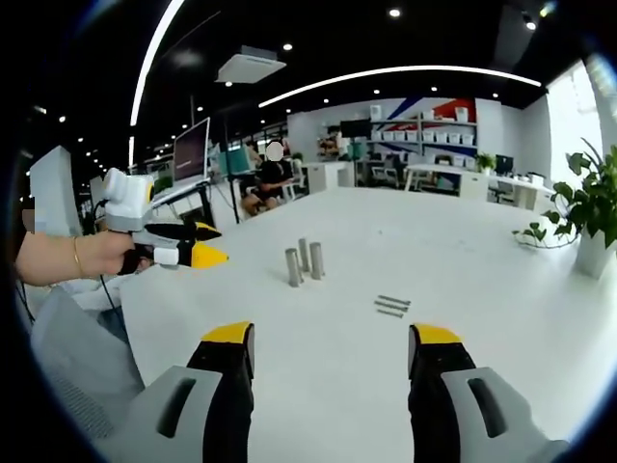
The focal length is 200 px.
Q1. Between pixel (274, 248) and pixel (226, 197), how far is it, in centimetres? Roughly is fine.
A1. Around 185cm, point to point.

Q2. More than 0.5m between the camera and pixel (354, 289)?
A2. no

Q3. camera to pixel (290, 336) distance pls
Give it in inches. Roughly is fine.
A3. That's 10in.

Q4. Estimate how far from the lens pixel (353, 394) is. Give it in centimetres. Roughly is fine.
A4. Approximately 16cm.

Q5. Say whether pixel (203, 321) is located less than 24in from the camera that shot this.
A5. yes

